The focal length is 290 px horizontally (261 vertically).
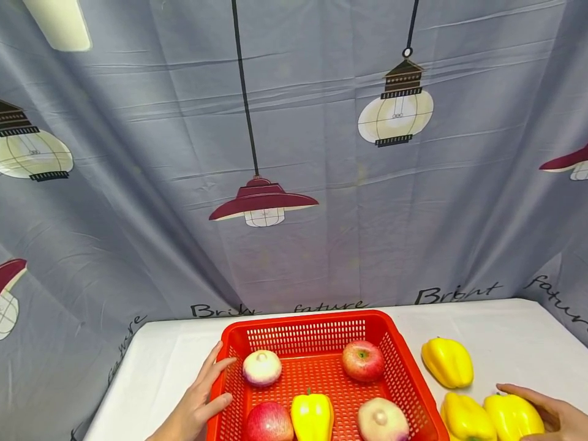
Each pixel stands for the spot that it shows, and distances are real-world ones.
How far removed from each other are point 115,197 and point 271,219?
275mm

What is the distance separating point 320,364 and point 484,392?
30.8 cm

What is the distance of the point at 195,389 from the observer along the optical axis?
1.585 feet

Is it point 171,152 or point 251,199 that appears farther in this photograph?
point 251,199

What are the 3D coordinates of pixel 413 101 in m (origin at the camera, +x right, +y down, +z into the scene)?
(0.188, -0.208, 0.469)

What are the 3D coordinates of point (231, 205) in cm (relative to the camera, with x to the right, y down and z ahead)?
(-11.5, -3.0, 52.3)

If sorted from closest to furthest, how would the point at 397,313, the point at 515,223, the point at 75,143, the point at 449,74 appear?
1. the point at 75,143
2. the point at 449,74
3. the point at 515,223
4. the point at 397,313

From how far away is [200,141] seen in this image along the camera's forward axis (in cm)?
45.2

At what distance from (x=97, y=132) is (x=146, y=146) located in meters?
0.081

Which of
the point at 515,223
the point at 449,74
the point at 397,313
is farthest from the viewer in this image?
the point at 397,313

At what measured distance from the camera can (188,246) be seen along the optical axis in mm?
593

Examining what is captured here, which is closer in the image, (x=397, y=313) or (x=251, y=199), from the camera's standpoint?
(x=251, y=199)

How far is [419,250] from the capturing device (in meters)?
0.651

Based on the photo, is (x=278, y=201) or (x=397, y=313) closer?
(x=278, y=201)

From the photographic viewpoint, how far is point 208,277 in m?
0.644

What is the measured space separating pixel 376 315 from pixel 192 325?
45.6 centimetres

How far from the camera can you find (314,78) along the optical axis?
42.6 cm

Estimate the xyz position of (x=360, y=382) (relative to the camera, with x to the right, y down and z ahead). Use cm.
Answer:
(12.9, 35.1, 57.3)

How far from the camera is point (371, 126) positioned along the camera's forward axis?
0.483 meters

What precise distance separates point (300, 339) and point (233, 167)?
0.444 metres

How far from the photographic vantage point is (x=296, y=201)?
544 mm

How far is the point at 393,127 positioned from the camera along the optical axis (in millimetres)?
488

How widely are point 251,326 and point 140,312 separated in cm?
31.1
